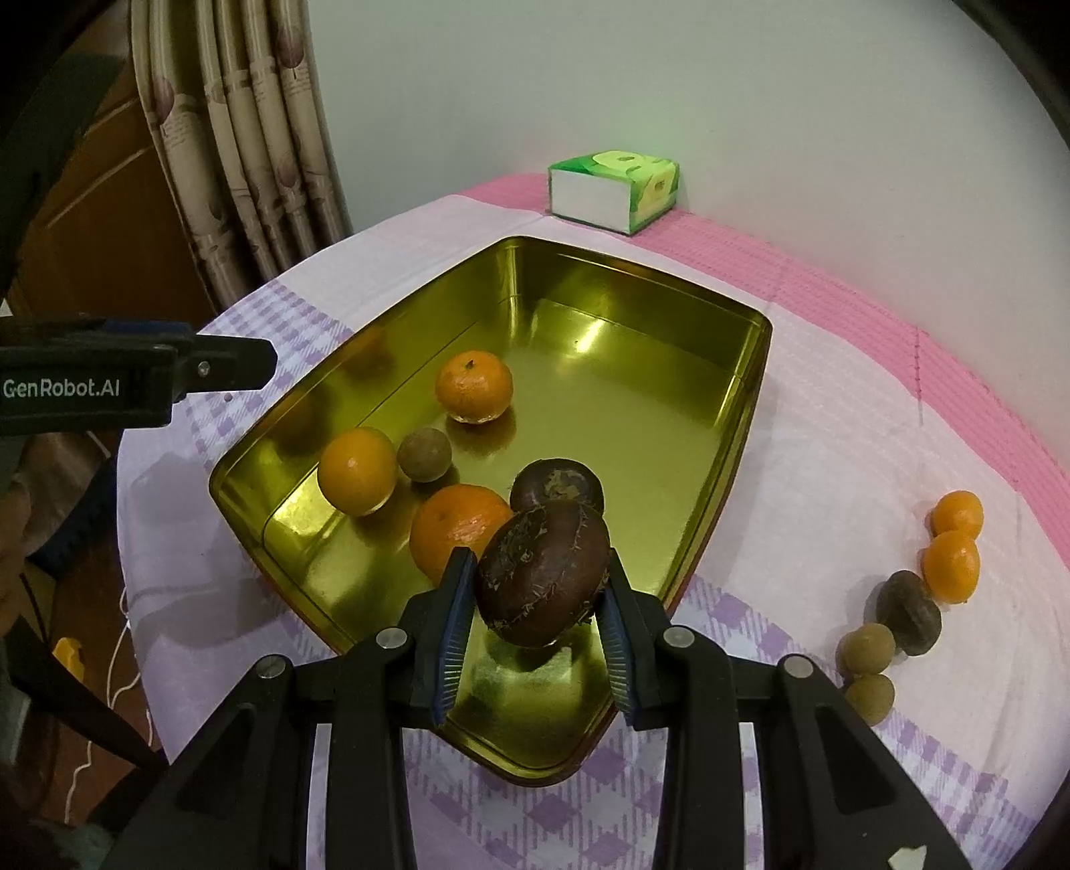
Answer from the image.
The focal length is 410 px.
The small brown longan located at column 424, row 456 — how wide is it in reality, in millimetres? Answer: Best guess: 25 mm.
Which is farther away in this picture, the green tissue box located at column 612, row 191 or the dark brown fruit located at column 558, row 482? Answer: The green tissue box, I'd say.
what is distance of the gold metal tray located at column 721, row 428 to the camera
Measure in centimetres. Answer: Roughly 20.0 cm.
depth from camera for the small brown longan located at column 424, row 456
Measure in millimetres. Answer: 175 mm, roughly.
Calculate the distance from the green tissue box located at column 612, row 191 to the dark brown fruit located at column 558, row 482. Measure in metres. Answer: Roughly 0.312 m in a straight line.
